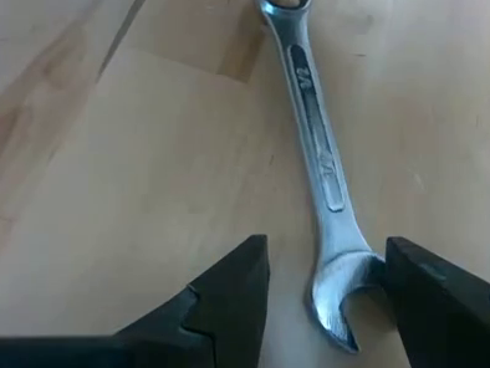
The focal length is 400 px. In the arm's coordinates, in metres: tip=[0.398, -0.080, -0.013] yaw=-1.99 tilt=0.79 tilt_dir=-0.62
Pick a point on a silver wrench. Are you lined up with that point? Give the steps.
Silver wrench: pixel (317, 142)
Going straight down, the gripper lands at: (328, 253)
Gap right in the picture ≈ -0.006 m
Gap up in the picture ≈ 0.025 m
Picture right, in the arm's axes = (cos(yaw), sin(yaw)) = (cos(-1.99), sin(-1.99)) = (-0.407, -0.913)
Picture up, in the arm's axes = (-sin(yaw), cos(yaw)) = (0.913, -0.407)
Move = gap right · picture right + gap up · picture up = -0.006 · (-0.407, -0.913) + 0.025 · (0.913, -0.407) = (0.025, -0.005) m
New position = tip + move = (0.398, -0.080) + (0.025, -0.005) = (0.423, -0.085) m
Length of the move = √(0.025² + (-0.005)²) = 0.025 m
Lined up (within 0.02 m)? 0.025 ≥ 0.02, so no
